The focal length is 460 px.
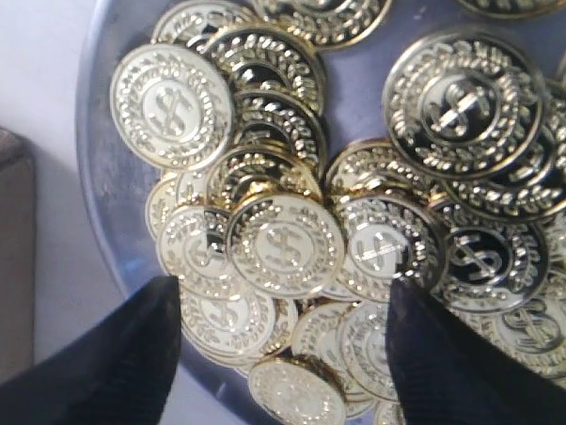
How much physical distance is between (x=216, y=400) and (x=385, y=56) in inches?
4.84

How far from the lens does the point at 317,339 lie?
0.143 m

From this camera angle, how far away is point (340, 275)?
0.429 feet

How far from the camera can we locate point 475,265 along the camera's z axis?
0.119 metres

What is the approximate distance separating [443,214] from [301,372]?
0.066 m

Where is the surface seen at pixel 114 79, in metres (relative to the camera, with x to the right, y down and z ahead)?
(-0.043, -0.034, 0.118)

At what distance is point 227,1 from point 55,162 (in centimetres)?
8.7

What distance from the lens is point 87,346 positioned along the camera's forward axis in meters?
0.083

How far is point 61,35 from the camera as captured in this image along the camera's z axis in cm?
13.2

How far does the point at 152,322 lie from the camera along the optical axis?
0.097 m

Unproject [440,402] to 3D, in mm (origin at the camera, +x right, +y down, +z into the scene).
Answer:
(29, 35, 87)

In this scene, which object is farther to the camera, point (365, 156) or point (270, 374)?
point (270, 374)

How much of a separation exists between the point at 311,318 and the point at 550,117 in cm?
8.3

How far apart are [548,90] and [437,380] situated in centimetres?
6.3

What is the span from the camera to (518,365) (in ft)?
0.263

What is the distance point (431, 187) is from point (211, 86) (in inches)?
2.37

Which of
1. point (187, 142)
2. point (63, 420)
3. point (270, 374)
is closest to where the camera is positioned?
point (63, 420)

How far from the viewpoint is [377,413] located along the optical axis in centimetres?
14.6

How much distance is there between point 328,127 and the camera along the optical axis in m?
0.118

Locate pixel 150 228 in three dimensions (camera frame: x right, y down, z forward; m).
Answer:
(-0.041, 0.005, 0.145)

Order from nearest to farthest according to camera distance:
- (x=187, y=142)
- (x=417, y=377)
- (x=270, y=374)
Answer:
(x=417, y=377), (x=187, y=142), (x=270, y=374)

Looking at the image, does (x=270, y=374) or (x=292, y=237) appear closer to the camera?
(x=292, y=237)

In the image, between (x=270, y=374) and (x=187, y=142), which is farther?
(x=270, y=374)
